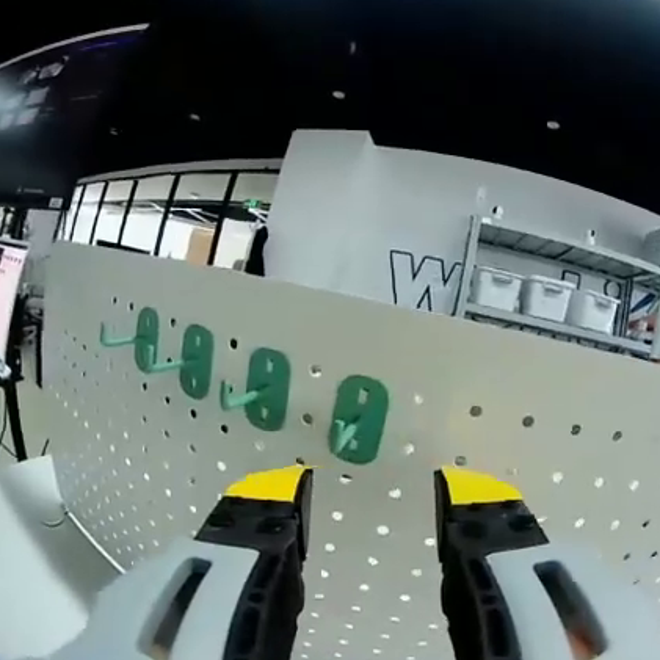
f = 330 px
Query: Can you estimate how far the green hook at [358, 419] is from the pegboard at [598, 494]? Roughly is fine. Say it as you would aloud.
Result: Thirteen centimetres
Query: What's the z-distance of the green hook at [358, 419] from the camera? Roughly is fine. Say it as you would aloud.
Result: Fifteen centimetres
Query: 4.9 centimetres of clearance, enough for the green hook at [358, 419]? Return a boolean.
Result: True
